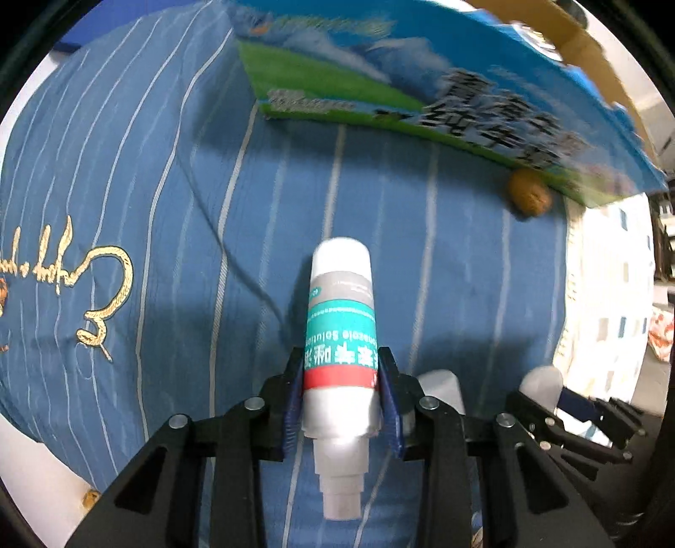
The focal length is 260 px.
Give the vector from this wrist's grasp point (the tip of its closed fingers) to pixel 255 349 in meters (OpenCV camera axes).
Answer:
(-0.052, 0.004, 0.020)

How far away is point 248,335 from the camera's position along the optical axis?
5.94 inches

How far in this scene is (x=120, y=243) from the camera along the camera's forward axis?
0.144 m

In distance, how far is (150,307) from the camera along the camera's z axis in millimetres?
146

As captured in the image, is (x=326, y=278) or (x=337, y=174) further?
(x=337, y=174)

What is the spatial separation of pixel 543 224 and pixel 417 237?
0.124m

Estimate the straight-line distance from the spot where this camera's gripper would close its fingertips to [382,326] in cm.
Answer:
3.7

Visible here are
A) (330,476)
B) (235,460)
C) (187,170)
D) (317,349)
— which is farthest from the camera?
(187,170)

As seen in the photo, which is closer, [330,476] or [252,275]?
[330,476]

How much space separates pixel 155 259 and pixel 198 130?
3.97 inches

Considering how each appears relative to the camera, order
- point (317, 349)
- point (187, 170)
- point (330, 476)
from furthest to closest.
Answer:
point (187, 170)
point (317, 349)
point (330, 476)

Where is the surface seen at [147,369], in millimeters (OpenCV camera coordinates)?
(-142, 62, 145)

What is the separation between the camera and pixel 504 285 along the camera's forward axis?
161 mm

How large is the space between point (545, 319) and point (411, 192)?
0.501ft

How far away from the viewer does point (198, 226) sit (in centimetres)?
14.8

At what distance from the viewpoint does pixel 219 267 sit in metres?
0.150

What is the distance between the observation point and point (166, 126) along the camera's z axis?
145mm

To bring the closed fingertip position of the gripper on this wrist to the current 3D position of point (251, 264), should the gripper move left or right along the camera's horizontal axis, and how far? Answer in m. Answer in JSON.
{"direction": "left", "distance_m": 0.053}

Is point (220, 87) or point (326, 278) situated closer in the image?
point (326, 278)

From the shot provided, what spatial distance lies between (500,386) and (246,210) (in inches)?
8.73

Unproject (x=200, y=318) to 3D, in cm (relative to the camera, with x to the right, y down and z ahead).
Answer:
(-9.0, 2.1, 14.9)

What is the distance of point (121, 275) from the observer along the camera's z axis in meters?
0.144

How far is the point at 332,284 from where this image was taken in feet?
0.367

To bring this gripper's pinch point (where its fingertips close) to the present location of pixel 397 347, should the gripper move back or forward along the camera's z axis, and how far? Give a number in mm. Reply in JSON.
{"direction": "forward", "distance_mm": 25}

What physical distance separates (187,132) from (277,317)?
158 mm

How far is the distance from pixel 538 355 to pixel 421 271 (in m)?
0.133

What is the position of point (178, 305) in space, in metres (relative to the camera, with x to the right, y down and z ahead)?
(-0.107, 0.013, 0.148)
